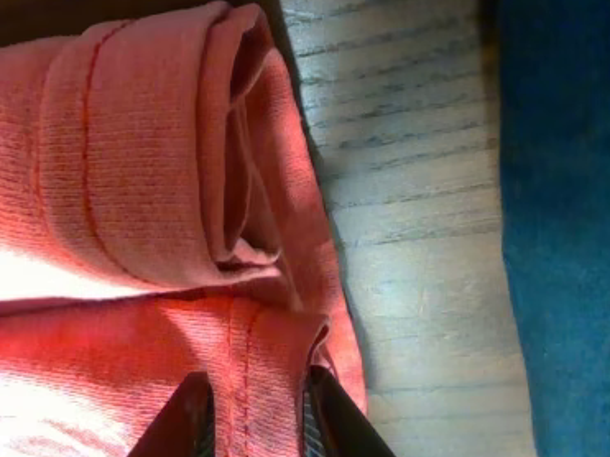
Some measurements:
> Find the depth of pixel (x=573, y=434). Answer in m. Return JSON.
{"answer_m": 0.124}
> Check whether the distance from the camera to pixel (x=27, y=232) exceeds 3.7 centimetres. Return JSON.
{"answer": true}
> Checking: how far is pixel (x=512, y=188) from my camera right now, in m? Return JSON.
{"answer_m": 0.081}
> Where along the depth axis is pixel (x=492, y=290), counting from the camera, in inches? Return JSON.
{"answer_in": 5.2}
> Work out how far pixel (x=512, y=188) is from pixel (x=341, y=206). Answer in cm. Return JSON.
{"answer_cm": 3.5}
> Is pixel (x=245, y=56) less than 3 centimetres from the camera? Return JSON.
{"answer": false}
